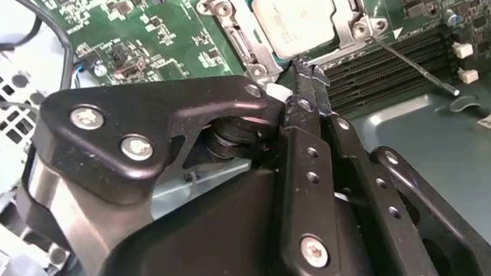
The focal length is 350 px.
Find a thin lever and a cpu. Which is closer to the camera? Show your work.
Thin lever: pixel (418, 67), depth ≈ 22.8 cm
Cpu: pixel (295, 11), depth ≈ 20.4 cm
Comparison: 20.4 < 22.8
Closer to the camera: cpu
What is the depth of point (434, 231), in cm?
9.7
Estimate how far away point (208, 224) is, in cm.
6.5
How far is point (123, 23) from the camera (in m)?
0.217
